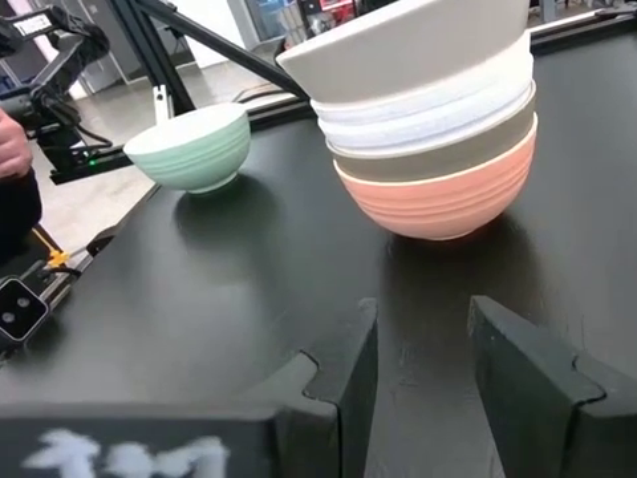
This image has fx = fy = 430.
Quick one: in the image, is the salmon-orange bowl @ (437, 207) right of the mint green bowl @ (189, 153) or left of it?
(A) left
(B) right
-> B
With respect to the camera, is the salmon-orange bowl @ (437, 207) moved farther or closer when it's brought to the mint green bowl @ (189, 153)?
(A) farther
(B) closer
-> A
